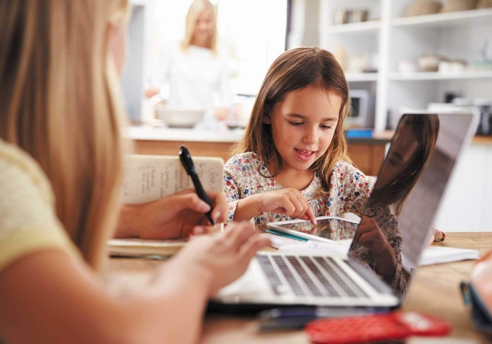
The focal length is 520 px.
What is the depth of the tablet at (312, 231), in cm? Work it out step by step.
Edge pixels: (267, 227), (357, 227)
Physical size ≈ 18.4 cm
Size in the image = 357 - 267 = 90 px
Distance = focal length × physical size / size in the image = 520 × 18.4 / 90 = 106.3 cm
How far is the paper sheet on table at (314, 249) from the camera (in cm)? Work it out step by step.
Edge pixels: (278, 249), (349, 248)
Physical size ≈ 12.0 cm
Size in the image = √((349 - 278)² + (249 - 248)²) = 71 px
Distance = focal length × physical size / size in the image = 520 × 12.0 / 71 = 87.9 cm
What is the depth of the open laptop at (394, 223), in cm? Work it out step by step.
Edge pixels: (263, 309), (469, 113)
Physical size ≈ 39.4 cm
Size in the image = √((469 - 263)² + (309 - 113)²) = 284 px
Distance = focal length × physical size / size in the image = 520 × 39.4 / 284 = 72.1 cm
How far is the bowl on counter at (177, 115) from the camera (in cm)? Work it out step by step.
Edge pixels: (155, 113), (203, 117)
Physical size ≈ 24.6 cm
Size in the image = √((203 - 155)² + (117 - 113)²) = 48 px
Distance = focal length × physical size / size in the image = 520 × 24.6 / 48 = 266.5 cm
